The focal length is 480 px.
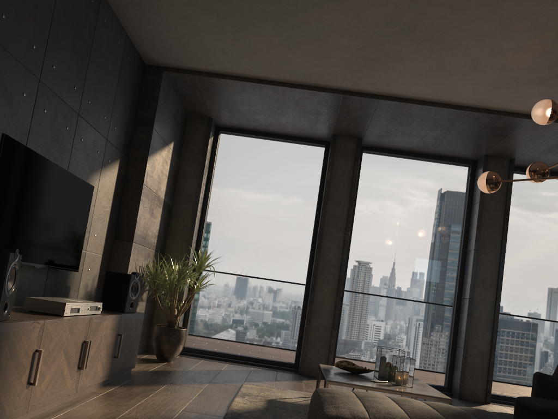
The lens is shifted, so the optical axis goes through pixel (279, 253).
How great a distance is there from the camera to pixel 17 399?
8.08 ft

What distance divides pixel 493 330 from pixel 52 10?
5460 mm

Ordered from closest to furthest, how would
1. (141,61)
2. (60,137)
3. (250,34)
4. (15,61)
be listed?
(15,61) → (60,137) → (250,34) → (141,61)

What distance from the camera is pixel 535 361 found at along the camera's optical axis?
6027 mm

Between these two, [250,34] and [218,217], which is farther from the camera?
[218,217]

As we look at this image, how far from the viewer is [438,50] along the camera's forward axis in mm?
3954

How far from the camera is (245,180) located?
635cm

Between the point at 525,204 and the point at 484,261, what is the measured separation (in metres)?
1.04

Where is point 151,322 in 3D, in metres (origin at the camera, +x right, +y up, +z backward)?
(-1.56, -0.84, -5.88)

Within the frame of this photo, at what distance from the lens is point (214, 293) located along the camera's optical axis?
20.4ft

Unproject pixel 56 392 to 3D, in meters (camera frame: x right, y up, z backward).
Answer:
(-1.33, -0.83, -2.89)

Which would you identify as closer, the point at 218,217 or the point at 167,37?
the point at 167,37

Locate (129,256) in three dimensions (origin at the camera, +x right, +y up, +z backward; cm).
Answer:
(-149, -3, -480)

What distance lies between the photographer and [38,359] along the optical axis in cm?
257

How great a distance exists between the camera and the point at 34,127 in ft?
10.4

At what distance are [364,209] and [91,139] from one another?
3522mm

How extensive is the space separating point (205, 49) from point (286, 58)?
2.51ft

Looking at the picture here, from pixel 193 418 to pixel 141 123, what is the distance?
3.12 metres

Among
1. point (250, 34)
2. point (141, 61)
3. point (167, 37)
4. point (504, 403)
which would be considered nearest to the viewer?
point (250, 34)

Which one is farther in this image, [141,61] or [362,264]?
[362,264]

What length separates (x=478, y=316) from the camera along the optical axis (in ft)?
19.1

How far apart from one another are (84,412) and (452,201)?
5.05m

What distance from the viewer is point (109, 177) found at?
4497 millimetres
